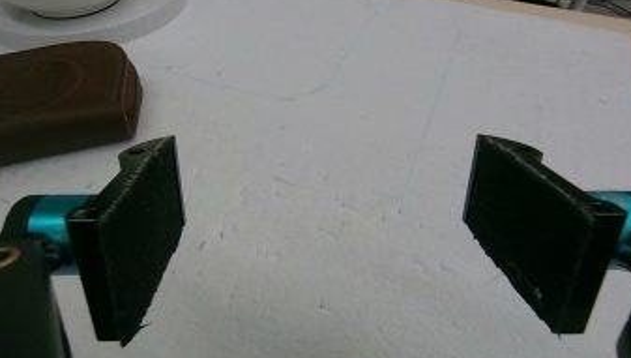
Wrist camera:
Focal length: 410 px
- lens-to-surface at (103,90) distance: 0.219 metres
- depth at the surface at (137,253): 0.081 metres
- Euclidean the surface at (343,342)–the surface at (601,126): 0.210 metres
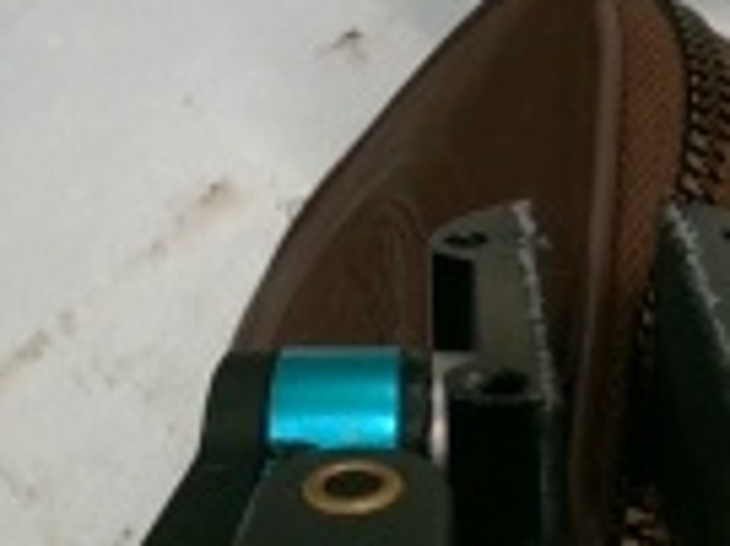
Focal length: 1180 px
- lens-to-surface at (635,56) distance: 0.132 metres
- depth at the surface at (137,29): 0.333 metres
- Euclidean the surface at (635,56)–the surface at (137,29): 0.224 metres
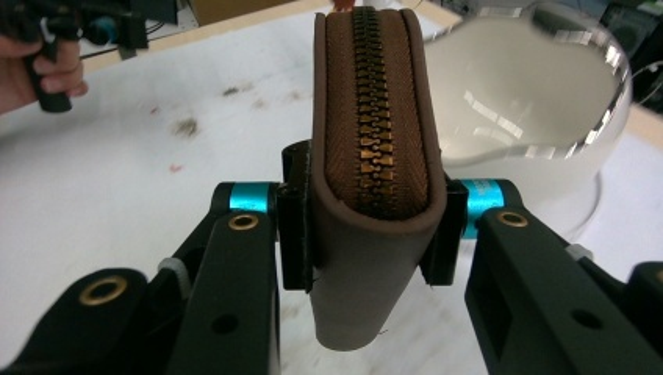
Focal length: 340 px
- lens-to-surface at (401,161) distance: 0.077 metres
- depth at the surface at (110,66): 0.415 metres
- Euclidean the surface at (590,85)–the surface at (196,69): 0.379 metres
